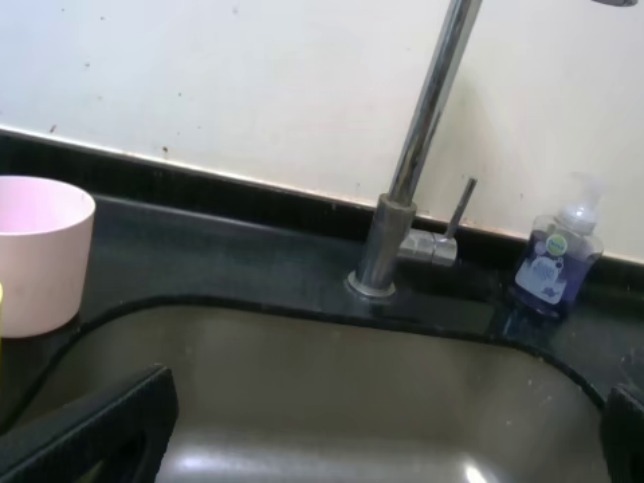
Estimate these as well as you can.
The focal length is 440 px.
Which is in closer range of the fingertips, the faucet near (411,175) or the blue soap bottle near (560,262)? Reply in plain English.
The closer one is the faucet.
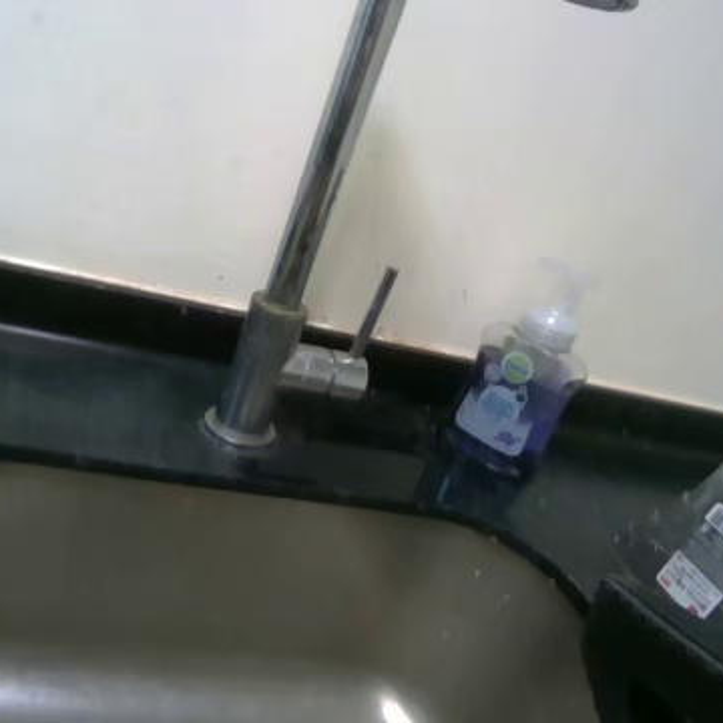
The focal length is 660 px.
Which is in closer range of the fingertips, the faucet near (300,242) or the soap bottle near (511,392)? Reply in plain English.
The closer one is the faucet.
